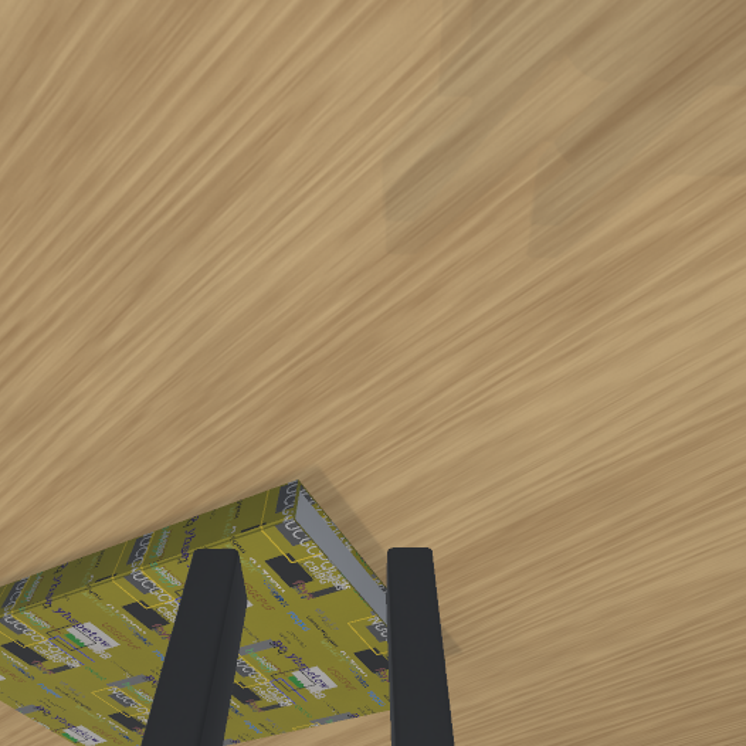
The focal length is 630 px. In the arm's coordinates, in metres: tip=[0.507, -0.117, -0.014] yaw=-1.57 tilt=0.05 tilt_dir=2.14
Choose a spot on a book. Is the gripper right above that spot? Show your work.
Book: pixel (122, 611)
Spot straight below the gripper: (341, 342)
Gap right in the image ~ -0.089 m
Gap up in the image ~ -0.118 m
Image right, in the arm's axes = (cos(yaw), sin(yaw)) = (cos(-1.57), sin(-1.57)) = (0.001, -1.000)
Image up, in the arm's axes = (-sin(yaw), cos(yaw)) = (1.000, 0.001)
Move = gap right * image right + gap up * image up = -0.089 * (0.001, -1.000) + (-0.118) * (1.000, 0.001) = (-0.118, 0.089) m
Goal = tip + move = (0.507, -0.117) + (-0.118, 0.089) = (0.389, -0.028) m
Length of the move = sqrt((-0.118)**2 + 0.089**2) = 0.148 m
Lined up (within 0.02 m)? 0.148 >= 0.02, so no
